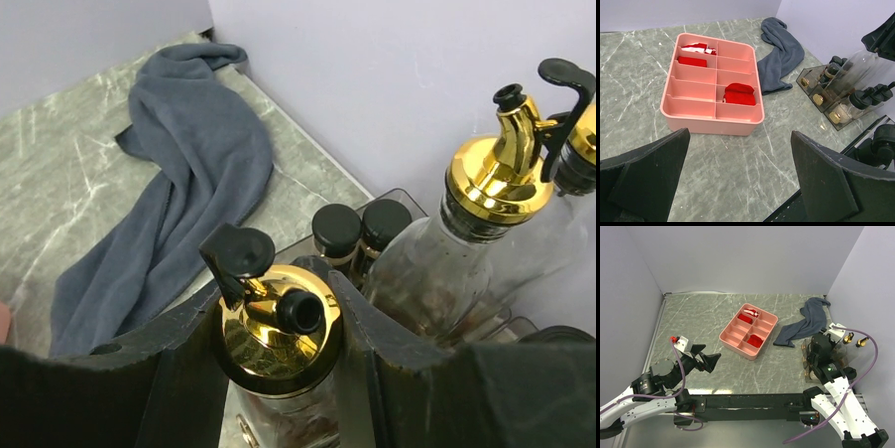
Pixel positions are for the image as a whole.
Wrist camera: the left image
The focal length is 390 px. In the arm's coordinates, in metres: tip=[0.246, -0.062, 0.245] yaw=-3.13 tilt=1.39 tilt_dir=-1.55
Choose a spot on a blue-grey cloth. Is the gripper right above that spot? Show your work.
Blue-grey cloth: at (189, 164)
Going straight down, the gripper lands at: (300, 375)
Gap right in the image ≈ -0.130 m
Gap up in the image ≈ 0.236 m
Image right, in the arm's axes = (cos(yaw), sin(yaw)) = (cos(-3.13), sin(-3.13)) = (-1.000, -0.012)
Image up, in the arm's axes = (-sin(yaw), cos(yaw)) = (0.012, -1.000)
Move = gap right · image right + gap up · image up = -0.130 · (-1.000, -0.012) + 0.236 · (0.012, -1.000) = (0.133, -0.234) m
Target = tip + move = (0.246, -0.062) + (0.133, -0.234) = (0.379, -0.296) m
Distance to move = √(0.133² + (-0.234)²) = 0.269 m
Lined up (within 0.02 m)? 0.269 ≥ 0.02, so no
